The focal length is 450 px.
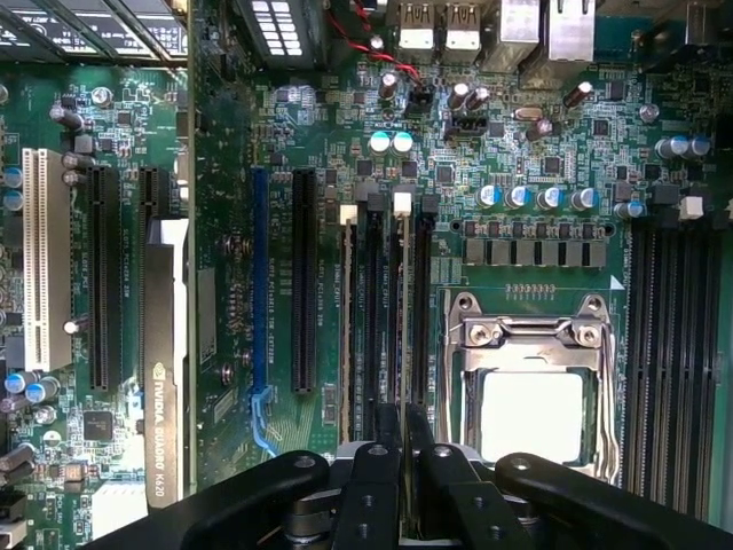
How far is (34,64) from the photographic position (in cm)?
18.1

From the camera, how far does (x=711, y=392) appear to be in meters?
0.195

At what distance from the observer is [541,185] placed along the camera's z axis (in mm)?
190

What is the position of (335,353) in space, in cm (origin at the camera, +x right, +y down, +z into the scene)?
(-1.3, 3.1, 19.0)

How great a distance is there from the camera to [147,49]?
175 mm

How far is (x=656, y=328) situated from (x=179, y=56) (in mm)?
230

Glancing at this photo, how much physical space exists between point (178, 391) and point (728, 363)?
0.730 feet

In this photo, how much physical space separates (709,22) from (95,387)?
0.275m

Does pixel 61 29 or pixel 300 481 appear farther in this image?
pixel 61 29

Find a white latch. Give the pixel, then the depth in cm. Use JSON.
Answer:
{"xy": [402, 203], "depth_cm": 17.0}

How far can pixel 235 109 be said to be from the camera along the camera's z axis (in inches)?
5.91

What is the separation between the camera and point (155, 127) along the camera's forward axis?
0.605 feet

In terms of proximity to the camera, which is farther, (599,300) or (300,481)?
(599,300)

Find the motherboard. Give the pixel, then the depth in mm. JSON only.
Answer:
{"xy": [286, 149], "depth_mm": 187}

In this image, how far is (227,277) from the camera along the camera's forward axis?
14.4 centimetres

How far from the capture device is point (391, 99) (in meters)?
0.187

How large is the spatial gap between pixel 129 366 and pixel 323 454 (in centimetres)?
9.0

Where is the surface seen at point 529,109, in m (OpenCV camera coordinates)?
(0.069, -0.072, 0.188)

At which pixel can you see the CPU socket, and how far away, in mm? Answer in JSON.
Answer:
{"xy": [533, 413], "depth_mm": 187}
